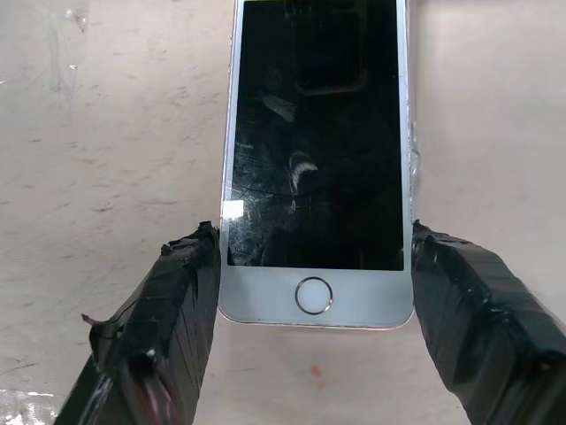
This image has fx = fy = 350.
**Question:** Please determine how far apart the point at 531,217 and the point at 41,293 are. Answer in cm. Reply in plain English.
**Answer:** ~16.7 cm

**Question:** Guess how far the point at 261,328 is from the lens. Answer in cm. Reply in plain English.
**Answer:** It's 11.4 cm away.

**Question:** Please report the distance between the lens and the point at 531,217. Answer in cm. Reply in plain English.
**Answer:** Close to 11.0 cm.

**Question:** Distance of the point at 189,203 from the lens, in cm? Reply in plain English.
**Answer:** Around 12.0 cm.

